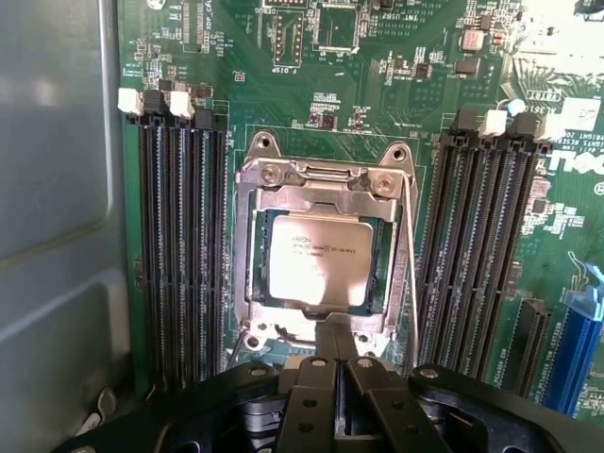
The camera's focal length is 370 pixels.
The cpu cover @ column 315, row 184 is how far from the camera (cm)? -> 15.1cm or so.
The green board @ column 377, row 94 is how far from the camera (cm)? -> 14.6cm or so.
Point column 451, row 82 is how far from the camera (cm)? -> 14.3cm or so.
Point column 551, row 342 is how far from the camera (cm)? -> 16.6cm or so.
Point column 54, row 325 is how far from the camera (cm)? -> 13.8cm or so.
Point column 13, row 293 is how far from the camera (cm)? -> 11.6cm or so.
